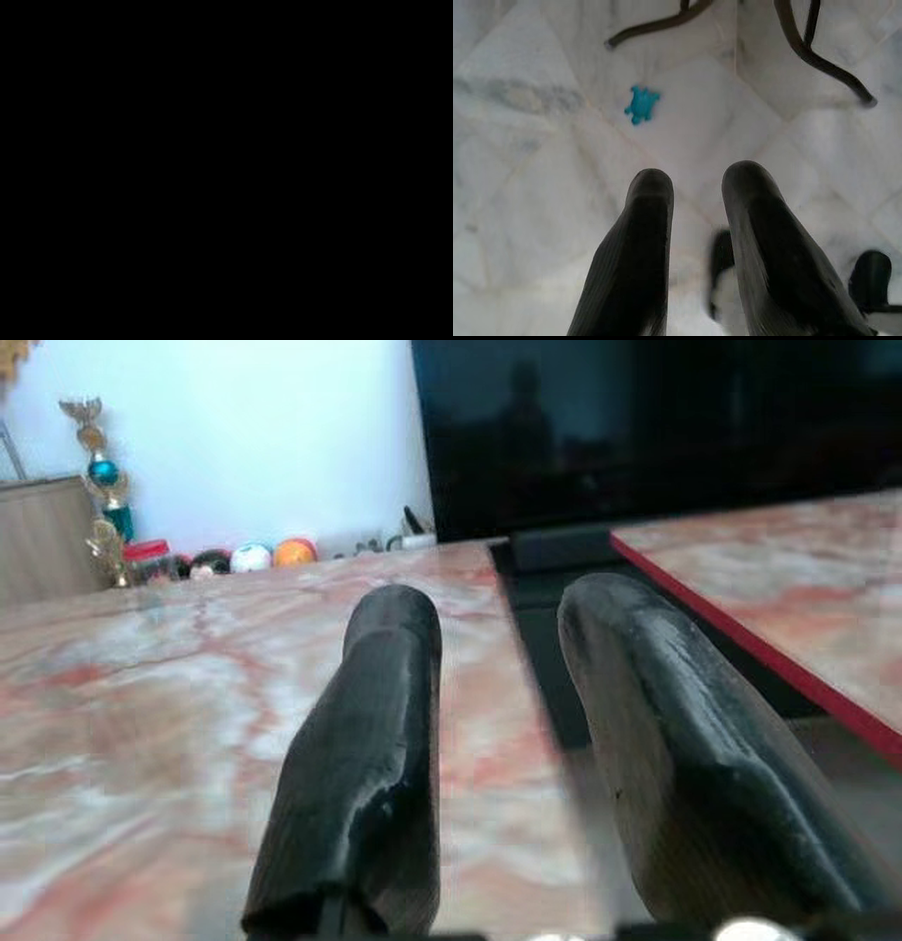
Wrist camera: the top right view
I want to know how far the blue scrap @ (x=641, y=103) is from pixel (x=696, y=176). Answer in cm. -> 21.8
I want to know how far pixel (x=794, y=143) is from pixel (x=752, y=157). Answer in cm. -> 10.3
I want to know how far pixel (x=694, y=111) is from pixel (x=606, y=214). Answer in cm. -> 32.8
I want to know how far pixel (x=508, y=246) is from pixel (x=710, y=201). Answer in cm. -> 51.9
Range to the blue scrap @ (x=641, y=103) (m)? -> 0.677
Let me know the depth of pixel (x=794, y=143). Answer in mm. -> 667
